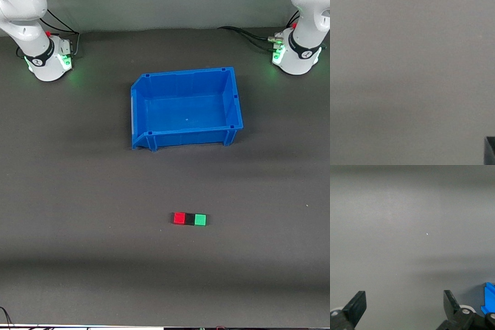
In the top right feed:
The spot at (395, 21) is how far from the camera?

58.5 centimeters

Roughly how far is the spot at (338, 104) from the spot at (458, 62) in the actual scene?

28.6 centimeters

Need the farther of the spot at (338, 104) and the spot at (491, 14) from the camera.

The spot at (338, 104)

